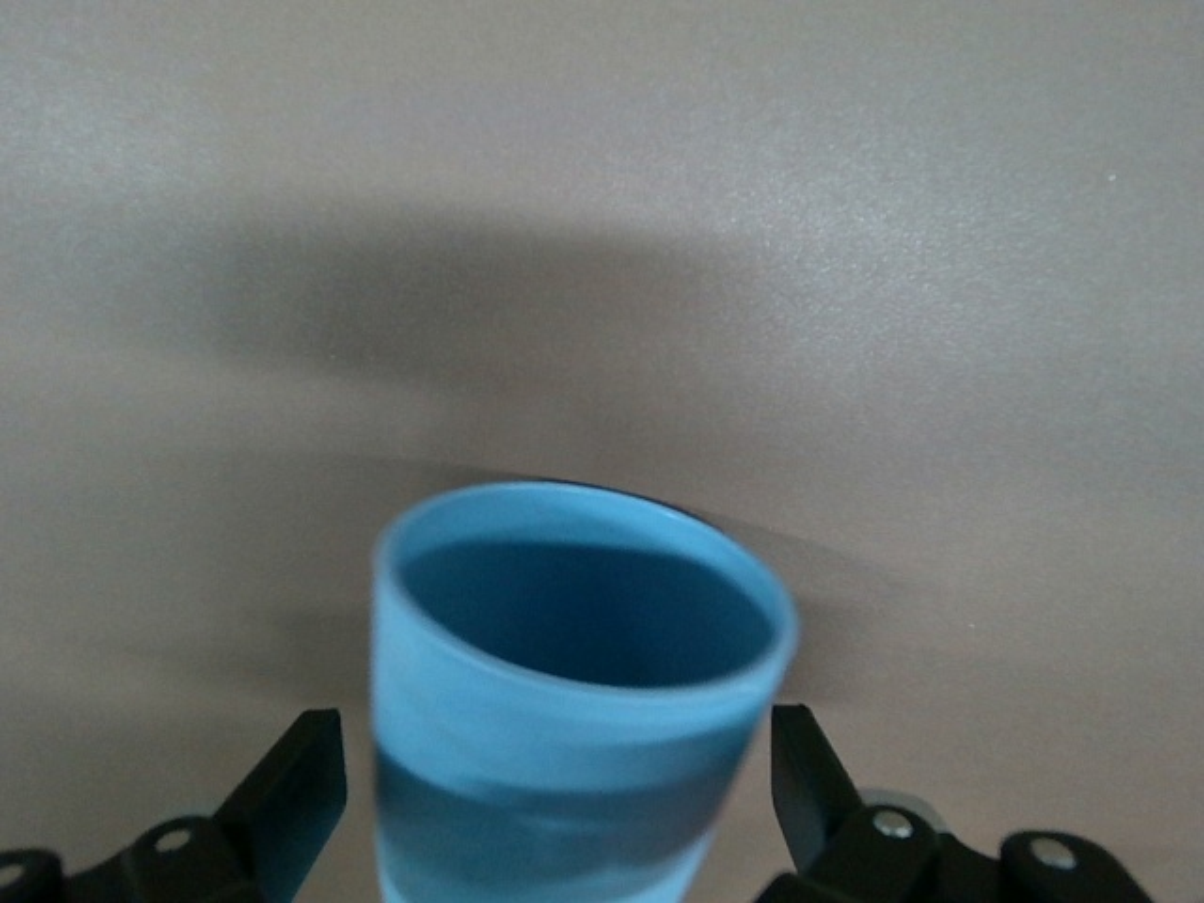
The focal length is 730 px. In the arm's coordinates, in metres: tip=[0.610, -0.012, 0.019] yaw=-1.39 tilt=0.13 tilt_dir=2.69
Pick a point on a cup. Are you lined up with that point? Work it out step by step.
Cup: pixel (584, 649)
Where the gripper would land: (558, 719)
Error right in the picture ~ 0.004 m
Error up in the picture ~ 0.010 m
Picture right, in the arm's axes = (cos(yaw), sin(yaw)) = (cos(-1.39), sin(-1.39)) = (0.180, -0.984)
Picture up, in the arm's axes = (-sin(yaw), cos(yaw)) = (0.984, 0.180)
Move = error right * picture right + error up * picture up = 0.004 * (0.180, -0.984) + 0.010 * (0.984, 0.180) = (0.011, -0.002) m
Goal = tip + move = (0.610, -0.012) + (0.011, -0.002) = (0.621, -0.014) m
Length of the move = sqrt(0.011**2 + (-0.002)**2) = 0.011 m
Lined up (within 0.02 m)? 0.011 < 0.02, so yes
